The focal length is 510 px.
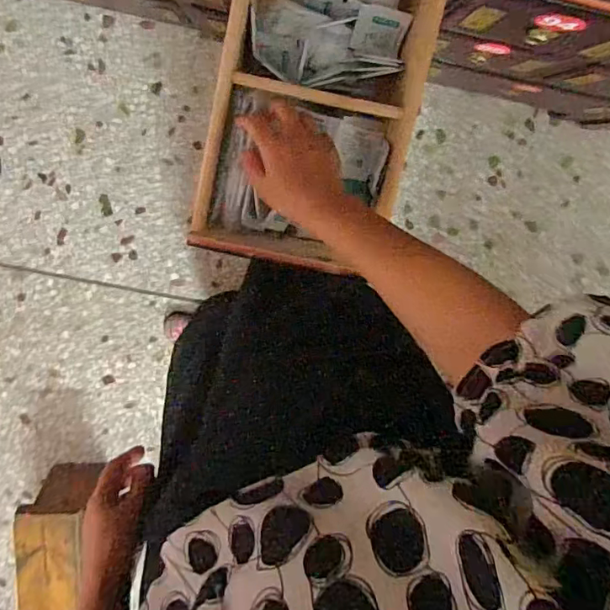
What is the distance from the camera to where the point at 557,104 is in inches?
43.75

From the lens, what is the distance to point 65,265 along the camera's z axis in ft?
3.903

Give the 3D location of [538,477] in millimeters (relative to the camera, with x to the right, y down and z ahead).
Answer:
(92, 65, 219)

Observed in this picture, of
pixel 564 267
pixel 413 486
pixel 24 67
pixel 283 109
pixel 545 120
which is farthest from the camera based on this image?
pixel 564 267

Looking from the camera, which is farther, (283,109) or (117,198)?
(117,198)

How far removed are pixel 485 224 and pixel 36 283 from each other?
1.058 meters

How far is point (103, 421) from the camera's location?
1.308 metres

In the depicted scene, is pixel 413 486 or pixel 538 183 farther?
pixel 538 183

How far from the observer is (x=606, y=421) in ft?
0.812

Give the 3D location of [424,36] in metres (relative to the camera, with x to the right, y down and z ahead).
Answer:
(0.123, -0.277, 0.487)

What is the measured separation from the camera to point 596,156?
1159mm

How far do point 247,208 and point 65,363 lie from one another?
0.911 meters

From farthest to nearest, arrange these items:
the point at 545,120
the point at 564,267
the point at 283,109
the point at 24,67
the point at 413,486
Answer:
the point at 564,267, the point at 545,120, the point at 24,67, the point at 283,109, the point at 413,486

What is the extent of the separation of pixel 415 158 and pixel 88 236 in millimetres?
778

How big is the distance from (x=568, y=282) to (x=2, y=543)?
1547 mm

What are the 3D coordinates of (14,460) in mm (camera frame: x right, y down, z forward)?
(-700, 356, 1320)

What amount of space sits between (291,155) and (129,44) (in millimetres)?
814

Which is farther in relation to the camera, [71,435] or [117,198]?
[71,435]

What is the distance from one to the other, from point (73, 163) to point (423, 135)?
0.801m

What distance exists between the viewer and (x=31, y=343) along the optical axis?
4.068 ft

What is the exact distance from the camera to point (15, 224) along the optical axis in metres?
1.167

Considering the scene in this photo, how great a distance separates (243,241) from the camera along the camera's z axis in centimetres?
53.7

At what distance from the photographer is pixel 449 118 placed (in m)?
1.133
